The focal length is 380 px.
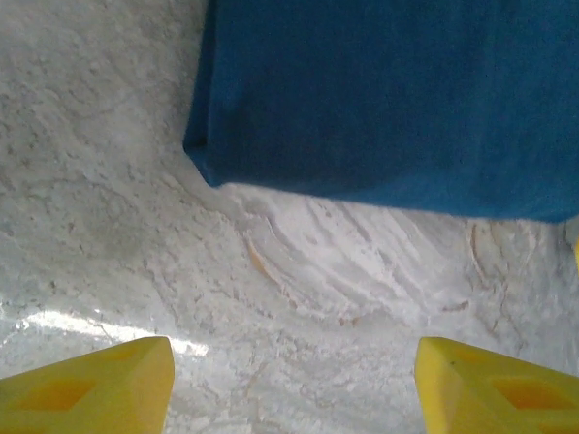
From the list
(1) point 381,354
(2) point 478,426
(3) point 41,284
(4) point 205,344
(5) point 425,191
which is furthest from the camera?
(1) point 381,354

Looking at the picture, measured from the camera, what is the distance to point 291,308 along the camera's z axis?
0.156m

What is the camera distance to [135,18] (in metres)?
0.100

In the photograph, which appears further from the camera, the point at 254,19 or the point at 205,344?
the point at 205,344

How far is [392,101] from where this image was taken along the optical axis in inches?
5.56

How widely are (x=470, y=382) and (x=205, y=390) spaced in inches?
4.26

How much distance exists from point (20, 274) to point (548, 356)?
367mm

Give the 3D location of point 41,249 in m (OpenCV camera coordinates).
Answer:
(-0.069, 0.009, 0.104)

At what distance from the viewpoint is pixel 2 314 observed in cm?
10.4

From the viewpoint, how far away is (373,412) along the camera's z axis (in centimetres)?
20.7

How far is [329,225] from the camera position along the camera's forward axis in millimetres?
154

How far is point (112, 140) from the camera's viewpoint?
0.106 meters

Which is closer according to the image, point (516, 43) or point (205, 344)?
point (205, 344)

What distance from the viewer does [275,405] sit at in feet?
0.550

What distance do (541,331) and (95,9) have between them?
342mm

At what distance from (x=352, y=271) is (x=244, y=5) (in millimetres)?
112

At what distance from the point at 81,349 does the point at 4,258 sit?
3.7 centimetres

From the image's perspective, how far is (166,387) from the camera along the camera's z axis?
9.1 centimetres

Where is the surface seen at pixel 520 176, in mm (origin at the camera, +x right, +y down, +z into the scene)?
(115, -20, 188)

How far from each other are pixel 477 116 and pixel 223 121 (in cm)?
11.8

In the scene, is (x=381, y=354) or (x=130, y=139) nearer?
(x=130, y=139)

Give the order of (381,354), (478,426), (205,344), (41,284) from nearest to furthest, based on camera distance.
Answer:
(478,426), (41,284), (205,344), (381,354)

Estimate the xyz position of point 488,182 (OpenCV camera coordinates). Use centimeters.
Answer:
(9.4, -1.6, 17.9)
